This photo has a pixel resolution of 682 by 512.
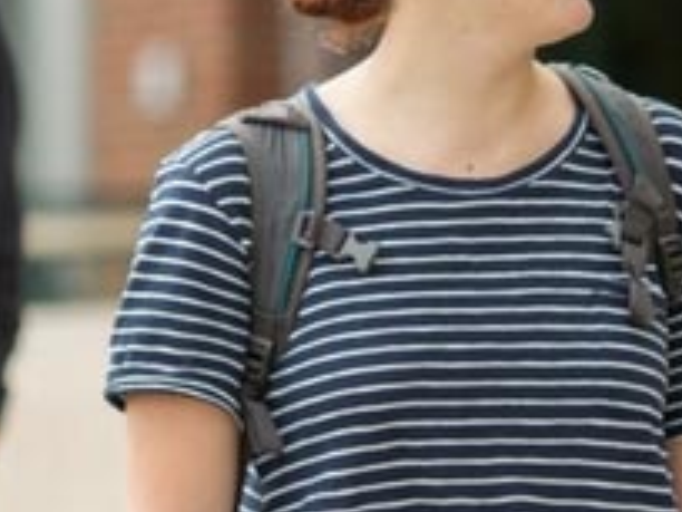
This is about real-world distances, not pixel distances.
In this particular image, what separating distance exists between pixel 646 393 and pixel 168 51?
17.0 metres

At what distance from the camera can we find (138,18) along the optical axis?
2198 centimetres

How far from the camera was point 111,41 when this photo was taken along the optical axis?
2219 cm

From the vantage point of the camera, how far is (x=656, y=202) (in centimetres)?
481

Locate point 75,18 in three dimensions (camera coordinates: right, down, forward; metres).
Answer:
(-1.07, -0.96, 22.51)

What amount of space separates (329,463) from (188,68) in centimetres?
1689

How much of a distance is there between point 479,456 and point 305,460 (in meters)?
0.15

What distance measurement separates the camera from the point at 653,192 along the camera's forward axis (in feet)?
15.8

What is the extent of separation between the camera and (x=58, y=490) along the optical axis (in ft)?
40.5

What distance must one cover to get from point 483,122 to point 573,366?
0.77 feet

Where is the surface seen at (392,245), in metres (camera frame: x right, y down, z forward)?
(0.04, -0.01, 4.72)

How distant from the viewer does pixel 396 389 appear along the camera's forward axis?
470 centimetres

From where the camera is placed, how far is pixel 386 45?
4.84m

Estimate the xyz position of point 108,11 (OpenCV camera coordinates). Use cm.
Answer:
(-93, -98, 2224)

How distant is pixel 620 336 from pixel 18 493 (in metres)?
7.71

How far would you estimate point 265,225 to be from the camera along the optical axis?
186 inches

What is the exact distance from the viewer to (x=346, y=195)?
15.6 feet
